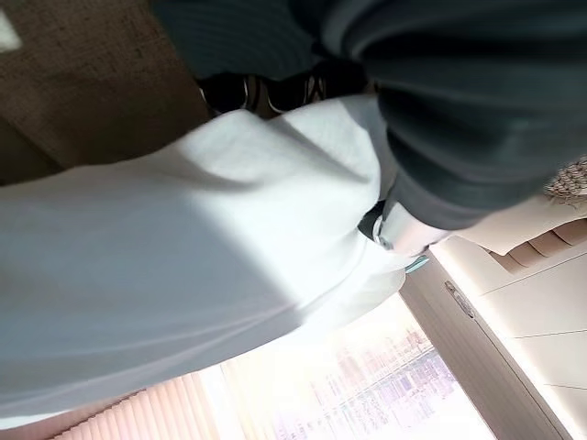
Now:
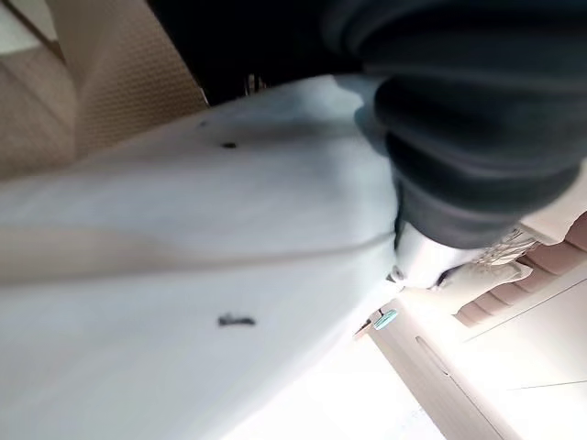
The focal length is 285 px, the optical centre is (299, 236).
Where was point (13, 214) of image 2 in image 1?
out of view
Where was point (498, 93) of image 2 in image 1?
on the gripper
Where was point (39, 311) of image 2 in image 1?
out of view
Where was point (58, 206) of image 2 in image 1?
out of view
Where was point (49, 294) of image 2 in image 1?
out of view
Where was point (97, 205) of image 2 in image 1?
out of view
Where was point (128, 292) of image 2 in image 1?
out of view
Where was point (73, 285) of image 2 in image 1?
out of view
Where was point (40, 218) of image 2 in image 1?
out of view
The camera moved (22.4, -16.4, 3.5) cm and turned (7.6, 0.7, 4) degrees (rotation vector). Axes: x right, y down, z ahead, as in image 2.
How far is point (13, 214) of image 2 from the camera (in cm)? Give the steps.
Same point in image 1: out of view, so can't triangulate
Depth by eye ≈ 13.6 cm
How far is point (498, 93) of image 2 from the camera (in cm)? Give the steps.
Same point in image 1: it moves with the camera, so can't triangulate
Depth by eye ≈ 10.2 cm
